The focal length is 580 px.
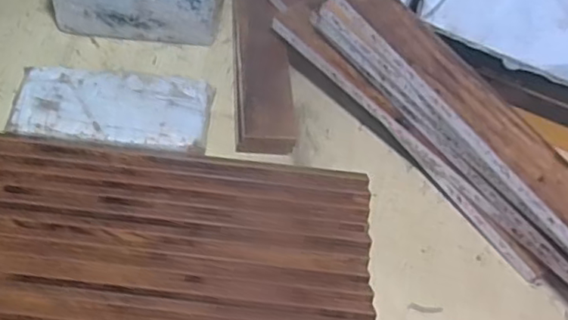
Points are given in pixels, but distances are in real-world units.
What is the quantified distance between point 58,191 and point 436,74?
0.406 meters

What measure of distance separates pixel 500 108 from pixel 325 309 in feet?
0.931

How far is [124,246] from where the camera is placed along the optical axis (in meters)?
0.508

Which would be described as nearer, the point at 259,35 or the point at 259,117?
the point at 259,117

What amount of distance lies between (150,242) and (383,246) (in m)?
0.254

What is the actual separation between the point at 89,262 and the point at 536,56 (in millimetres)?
557

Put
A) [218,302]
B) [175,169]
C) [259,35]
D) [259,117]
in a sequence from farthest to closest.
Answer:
[259,35] > [259,117] > [175,169] > [218,302]

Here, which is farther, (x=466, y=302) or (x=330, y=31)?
(x=330, y=31)

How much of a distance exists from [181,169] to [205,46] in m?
0.253

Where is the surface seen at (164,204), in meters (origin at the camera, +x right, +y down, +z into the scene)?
(-0.115, 0.043, 0.546)

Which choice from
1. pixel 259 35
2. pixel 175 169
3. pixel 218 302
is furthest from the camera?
pixel 259 35

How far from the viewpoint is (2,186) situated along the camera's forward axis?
1.710ft

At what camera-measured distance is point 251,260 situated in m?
0.523

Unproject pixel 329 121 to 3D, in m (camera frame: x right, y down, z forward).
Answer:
(0.052, -0.046, 0.728)

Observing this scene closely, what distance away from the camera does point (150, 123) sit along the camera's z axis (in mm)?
595

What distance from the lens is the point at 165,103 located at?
0.613m

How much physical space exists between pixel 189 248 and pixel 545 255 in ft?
1.177

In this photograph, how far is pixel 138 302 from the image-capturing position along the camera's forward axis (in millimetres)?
479

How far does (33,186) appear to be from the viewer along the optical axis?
1.736ft

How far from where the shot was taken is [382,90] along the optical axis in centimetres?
69.0

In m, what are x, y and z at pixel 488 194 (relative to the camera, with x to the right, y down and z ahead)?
(0.207, 0.036, 0.645)

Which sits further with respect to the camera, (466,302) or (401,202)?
(401,202)

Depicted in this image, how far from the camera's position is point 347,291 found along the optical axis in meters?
0.526
